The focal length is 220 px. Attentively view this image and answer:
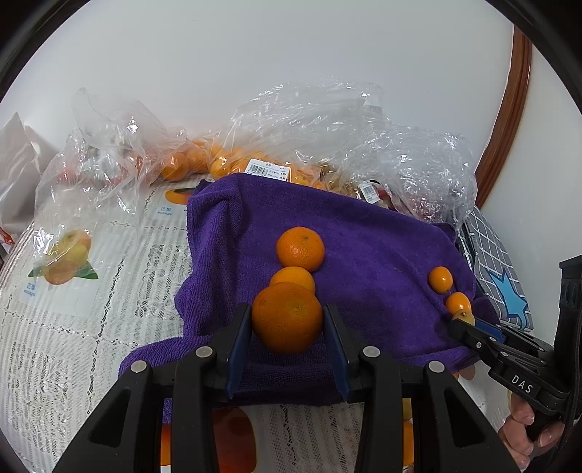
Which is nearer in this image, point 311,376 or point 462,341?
point 311,376

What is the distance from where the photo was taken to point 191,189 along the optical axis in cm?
25.3

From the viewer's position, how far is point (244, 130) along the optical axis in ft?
0.936

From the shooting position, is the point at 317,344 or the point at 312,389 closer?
the point at 312,389

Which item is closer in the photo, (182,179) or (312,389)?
(312,389)

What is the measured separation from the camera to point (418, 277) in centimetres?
23.2

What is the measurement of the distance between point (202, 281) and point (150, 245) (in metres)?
0.090

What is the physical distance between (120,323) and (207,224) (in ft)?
0.336

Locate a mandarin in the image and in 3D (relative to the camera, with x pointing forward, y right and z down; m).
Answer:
[287,317], at (0.104, 0.000, 0.032)

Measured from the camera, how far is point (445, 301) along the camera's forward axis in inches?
8.59

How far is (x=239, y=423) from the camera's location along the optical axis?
9.9 centimetres

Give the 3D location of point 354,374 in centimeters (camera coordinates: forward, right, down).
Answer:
(7.0, 2.4, 4.5)

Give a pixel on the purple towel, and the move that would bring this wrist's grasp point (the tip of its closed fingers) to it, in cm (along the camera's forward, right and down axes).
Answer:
[363, 254], offset (11.5, 8.7, -3.1)

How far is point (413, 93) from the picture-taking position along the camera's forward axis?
0.325m

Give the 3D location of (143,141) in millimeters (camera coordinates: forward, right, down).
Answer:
(194, -164, -125)

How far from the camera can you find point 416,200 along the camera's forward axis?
1.117 ft

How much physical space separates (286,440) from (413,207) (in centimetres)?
37.8

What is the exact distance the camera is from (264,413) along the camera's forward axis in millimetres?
108

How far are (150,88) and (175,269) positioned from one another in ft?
1.065
